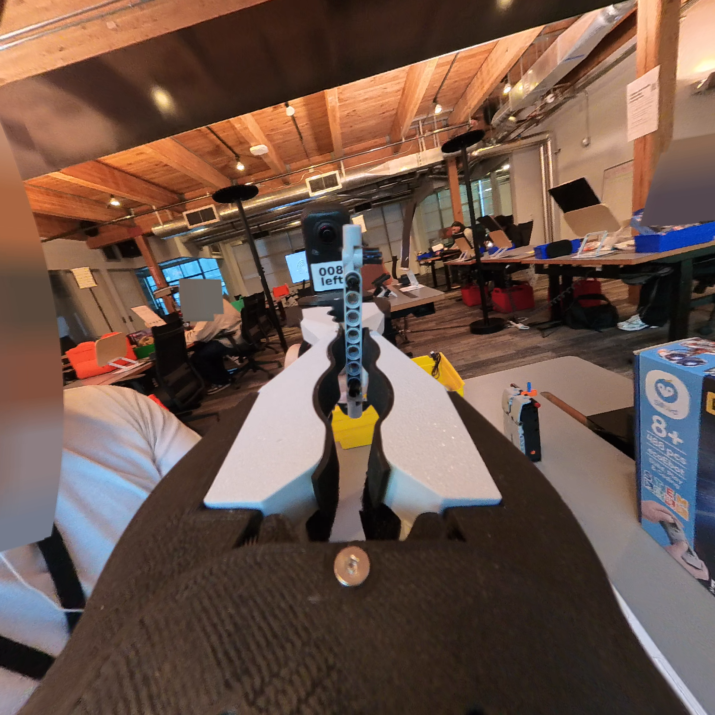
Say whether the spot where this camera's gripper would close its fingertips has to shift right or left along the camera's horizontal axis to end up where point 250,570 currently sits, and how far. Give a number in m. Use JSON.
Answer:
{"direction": "left", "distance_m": 0.016}

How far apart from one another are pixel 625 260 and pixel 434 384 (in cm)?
232.9

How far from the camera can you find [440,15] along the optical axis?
218.8 centimetres

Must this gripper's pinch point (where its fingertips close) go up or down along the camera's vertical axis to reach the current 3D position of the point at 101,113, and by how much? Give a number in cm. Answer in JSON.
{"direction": "up", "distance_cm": 191.5}

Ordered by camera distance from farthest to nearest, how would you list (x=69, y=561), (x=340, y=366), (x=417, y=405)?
1. (x=69, y=561)
2. (x=340, y=366)
3. (x=417, y=405)

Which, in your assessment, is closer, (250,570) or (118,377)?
(250,570)

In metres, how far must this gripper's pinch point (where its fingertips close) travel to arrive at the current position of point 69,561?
0.36

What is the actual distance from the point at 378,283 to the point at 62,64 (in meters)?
2.90

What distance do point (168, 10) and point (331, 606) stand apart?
358.5 centimetres

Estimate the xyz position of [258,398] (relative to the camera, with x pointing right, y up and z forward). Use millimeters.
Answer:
(-31, -13, 92)

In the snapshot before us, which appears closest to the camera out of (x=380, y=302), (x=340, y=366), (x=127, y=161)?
(x=340, y=366)

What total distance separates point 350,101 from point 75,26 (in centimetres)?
361.4

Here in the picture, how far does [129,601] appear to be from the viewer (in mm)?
49

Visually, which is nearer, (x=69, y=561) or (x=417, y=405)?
(x=417, y=405)

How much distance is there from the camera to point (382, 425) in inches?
3.24

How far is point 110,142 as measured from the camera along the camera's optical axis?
2440mm

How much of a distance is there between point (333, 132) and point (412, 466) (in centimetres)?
611.2

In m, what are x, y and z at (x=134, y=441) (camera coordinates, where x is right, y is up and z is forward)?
(-0.270, -0.101, 0.364)

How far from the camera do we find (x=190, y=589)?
0.156 ft

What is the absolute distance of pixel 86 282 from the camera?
191.81 inches

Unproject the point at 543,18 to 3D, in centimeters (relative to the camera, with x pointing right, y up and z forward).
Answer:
(136.9, 249.9, 220.8)

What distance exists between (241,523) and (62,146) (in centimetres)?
379.1

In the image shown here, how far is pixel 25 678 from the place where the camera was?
0.771 ft

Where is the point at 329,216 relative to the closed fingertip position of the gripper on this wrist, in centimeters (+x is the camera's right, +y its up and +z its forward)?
(-2.4, 11.3, 11.5)

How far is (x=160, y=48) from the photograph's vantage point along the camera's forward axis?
2236 millimetres

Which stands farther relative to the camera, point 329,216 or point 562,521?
point 329,216

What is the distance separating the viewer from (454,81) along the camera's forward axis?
4978mm
